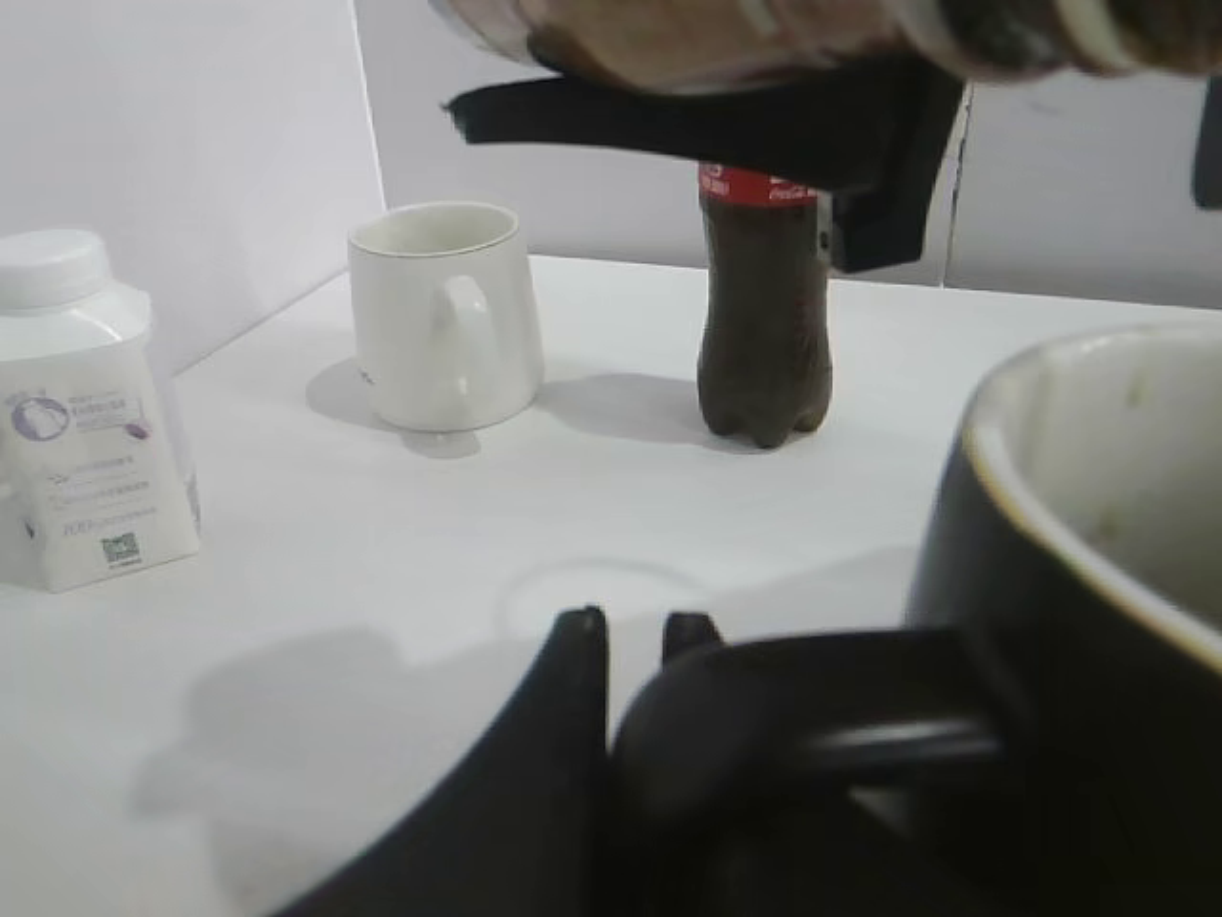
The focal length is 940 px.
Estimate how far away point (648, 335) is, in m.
0.54
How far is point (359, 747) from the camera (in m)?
0.28
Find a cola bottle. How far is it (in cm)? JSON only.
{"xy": [764, 308], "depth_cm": 39.4}
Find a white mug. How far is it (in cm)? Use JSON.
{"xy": [443, 316], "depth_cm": 41.2}
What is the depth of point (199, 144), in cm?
51.2
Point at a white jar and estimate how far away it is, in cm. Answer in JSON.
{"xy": [77, 430], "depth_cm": 32.7}
